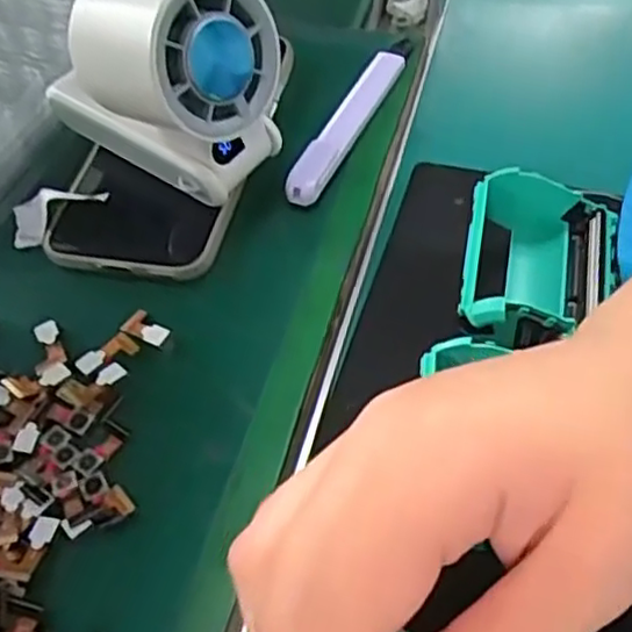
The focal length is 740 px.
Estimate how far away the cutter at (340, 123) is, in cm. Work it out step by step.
Edge pixels: (402, 41), (292, 205)
Actual span across the view ~ 9.9 cm
Span in the image = sqrt((402 - 292)**2 + (205 - 41)**2) = 197 px
Distance = focal length * actual span / span in the image = 740 * 9.9 / 197 = 37.2 cm
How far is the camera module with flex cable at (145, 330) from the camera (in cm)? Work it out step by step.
Edge pixels: (128, 318), (163, 344)
Actual span across the view ~ 1.8 cm
Span in the image = sqrt((163 - 128)**2 + (344 - 318)**2) = 44 px
Distance = focal length * actual span / span in the image = 740 * 1.8 / 44 = 30.3 cm
